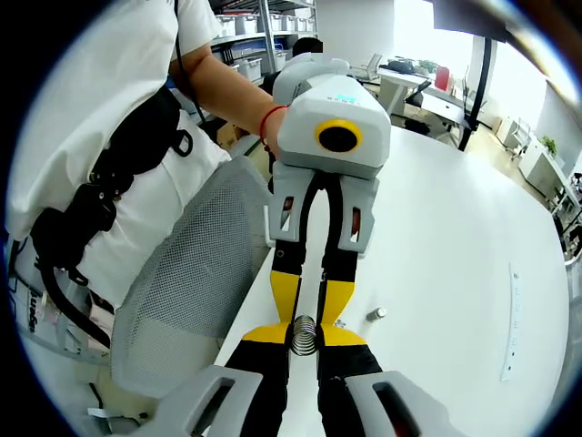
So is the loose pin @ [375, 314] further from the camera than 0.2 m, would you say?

yes

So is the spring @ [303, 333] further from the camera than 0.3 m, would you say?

no

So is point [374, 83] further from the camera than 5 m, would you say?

no

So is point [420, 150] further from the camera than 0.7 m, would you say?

no

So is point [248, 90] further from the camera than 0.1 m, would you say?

yes

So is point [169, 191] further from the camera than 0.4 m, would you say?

no

